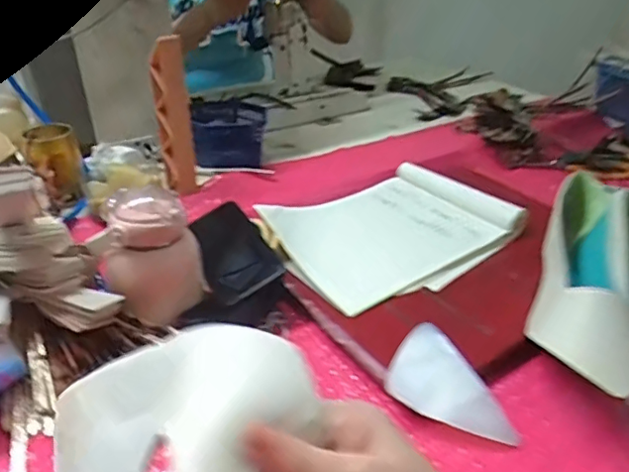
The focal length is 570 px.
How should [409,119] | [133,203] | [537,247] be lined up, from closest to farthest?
[133,203] < [537,247] < [409,119]

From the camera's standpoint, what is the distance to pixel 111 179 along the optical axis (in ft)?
2.48

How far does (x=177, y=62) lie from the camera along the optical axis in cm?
68.6

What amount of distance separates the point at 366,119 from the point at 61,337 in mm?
746

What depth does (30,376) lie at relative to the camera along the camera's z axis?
1.646 feet

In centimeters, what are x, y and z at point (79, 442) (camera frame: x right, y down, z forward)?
(-12.7, 11.2, 31.1)

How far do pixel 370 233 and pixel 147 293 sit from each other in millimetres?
302

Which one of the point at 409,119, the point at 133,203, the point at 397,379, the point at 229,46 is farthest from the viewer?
the point at 229,46

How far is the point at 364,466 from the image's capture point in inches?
8.96

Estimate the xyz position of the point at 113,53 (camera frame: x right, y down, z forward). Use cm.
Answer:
(-29.6, -26.9, 84.4)

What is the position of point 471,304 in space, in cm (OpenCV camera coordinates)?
(17.5, 7.7, 64.3)

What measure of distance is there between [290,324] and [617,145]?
2.311ft

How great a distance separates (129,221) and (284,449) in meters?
0.35

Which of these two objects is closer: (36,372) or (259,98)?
(36,372)

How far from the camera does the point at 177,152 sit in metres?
0.73

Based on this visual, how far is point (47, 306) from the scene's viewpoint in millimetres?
511

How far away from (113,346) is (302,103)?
0.66 metres

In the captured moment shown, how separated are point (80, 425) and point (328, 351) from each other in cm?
28.2

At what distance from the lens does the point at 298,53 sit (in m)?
1.09

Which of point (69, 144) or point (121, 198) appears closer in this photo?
point (121, 198)

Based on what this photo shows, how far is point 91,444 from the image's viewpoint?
306 mm

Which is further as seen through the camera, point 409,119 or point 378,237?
point 409,119

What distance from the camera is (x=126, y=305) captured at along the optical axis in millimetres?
548
